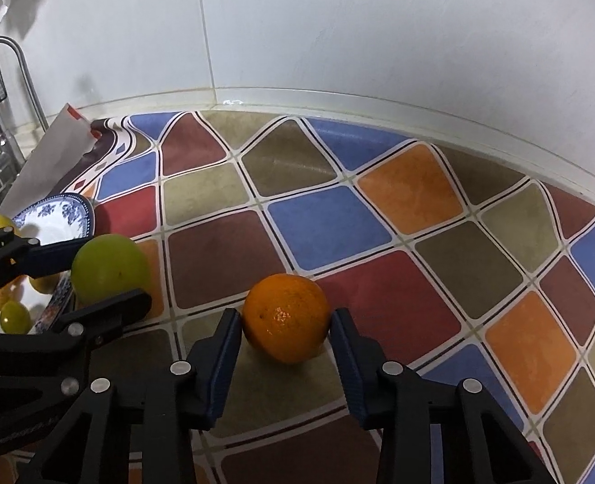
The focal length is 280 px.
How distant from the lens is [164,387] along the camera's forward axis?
6.2cm

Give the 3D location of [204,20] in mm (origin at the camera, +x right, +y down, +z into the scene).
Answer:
(-84, -208, 189)

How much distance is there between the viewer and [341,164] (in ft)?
0.73

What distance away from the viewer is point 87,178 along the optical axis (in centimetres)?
25.7

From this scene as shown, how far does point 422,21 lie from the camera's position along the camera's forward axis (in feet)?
0.48

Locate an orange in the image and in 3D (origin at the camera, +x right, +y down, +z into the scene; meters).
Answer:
(287,317), at (-0.004, 0.029, 0.106)

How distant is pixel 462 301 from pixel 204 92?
0.29m

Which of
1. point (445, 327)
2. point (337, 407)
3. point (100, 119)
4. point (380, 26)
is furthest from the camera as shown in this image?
point (100, 119)

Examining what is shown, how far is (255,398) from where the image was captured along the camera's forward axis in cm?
11.6

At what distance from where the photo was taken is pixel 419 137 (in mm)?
198

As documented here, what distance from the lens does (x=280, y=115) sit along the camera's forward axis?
22.4 cm

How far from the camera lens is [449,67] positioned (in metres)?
0.17

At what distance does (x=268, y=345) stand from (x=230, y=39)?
0.25 metres

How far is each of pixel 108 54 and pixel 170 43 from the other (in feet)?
0.37

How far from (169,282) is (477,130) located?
26.7 centimetres

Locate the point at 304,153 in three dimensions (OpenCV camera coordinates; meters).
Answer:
(0.007, -0.074, 0.228)

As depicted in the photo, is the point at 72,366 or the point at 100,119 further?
the point at 100,119

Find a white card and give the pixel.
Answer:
[56, 155]

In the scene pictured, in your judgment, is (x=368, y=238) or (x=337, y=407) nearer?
(x=337, y=407)
